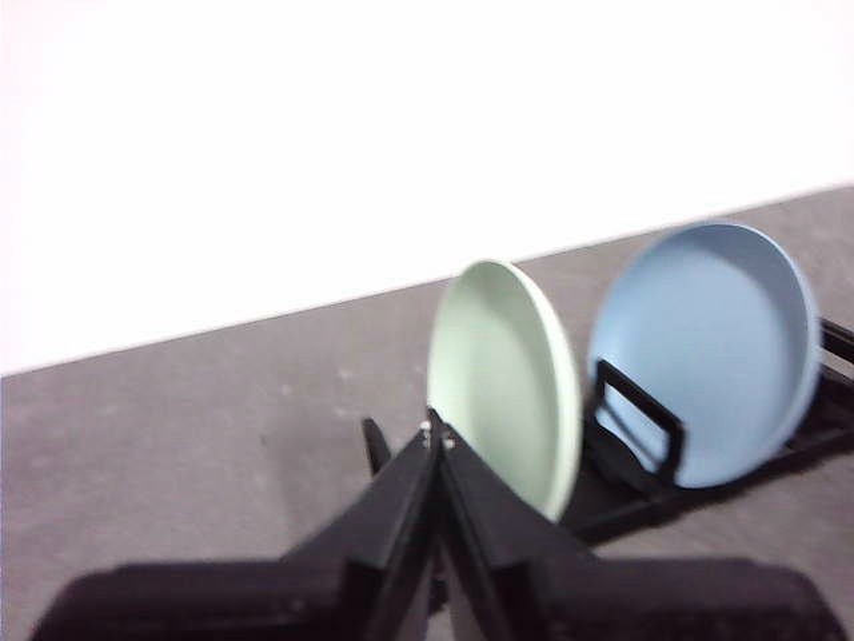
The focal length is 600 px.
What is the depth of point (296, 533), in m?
0.466
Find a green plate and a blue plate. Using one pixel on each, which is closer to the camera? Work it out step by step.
Green plate: pixel (506, 385), depth ~ 43.6 cm
Blue plate: pixel (706, 350), depth ~ 48.7 cm
Comparison: 43.6 < 48.7
Answer: green plate
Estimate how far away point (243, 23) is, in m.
0.676
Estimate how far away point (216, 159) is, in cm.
72.4
